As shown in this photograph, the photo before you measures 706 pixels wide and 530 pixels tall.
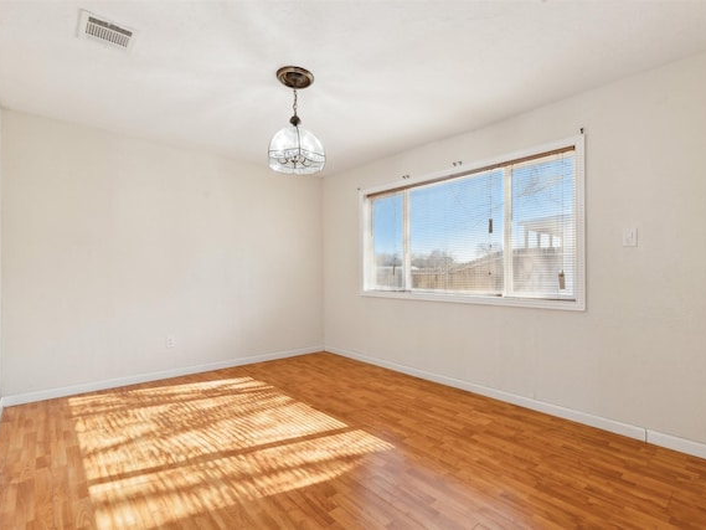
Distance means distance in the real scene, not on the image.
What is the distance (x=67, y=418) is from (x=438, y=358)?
3.33 m

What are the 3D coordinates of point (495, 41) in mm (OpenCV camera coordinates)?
(872, -1363, 2286)

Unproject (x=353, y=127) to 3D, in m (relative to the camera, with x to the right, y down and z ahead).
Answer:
(0.00, -1.34, 3.68)

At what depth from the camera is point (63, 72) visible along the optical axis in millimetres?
2772

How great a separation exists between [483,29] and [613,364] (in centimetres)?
245

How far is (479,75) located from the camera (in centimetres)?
267

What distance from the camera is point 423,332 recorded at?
13.7 ft

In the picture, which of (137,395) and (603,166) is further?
(137,395)

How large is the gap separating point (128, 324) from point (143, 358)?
0.40 m

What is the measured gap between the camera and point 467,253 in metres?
3.83

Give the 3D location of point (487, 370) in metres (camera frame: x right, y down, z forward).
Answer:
(1.27, 1.00, 3.54)

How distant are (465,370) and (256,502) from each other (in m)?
2.40

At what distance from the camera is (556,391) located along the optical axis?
3.03m

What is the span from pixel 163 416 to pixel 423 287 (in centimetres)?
282

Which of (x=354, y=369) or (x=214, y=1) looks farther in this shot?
(x=354, y=369)

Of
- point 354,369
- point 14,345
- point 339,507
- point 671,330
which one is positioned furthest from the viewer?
point 354,369

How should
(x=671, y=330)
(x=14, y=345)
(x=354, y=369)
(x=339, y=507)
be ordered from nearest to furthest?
(x=339, y=507) < (x=671, y=330) < (x=14, y=345) < (x=354, y=369)

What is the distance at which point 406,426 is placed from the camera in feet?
9.42

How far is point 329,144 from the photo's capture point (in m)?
4.17

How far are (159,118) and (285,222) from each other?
6.91 ft

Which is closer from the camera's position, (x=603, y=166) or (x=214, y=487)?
(x=214, y=487)

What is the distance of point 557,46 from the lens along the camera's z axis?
232cm

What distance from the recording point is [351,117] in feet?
11.3
